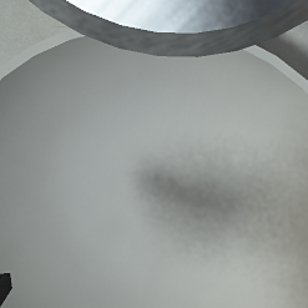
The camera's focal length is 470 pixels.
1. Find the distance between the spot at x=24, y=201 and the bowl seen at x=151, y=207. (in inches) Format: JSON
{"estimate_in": 2.1}
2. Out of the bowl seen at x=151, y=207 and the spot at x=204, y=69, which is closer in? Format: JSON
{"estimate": "spot at x=204, y=69"}
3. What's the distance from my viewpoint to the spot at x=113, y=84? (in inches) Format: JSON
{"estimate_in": 7.2}
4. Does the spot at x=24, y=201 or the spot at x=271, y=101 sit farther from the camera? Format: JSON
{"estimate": "spot at x=24, y=201"}
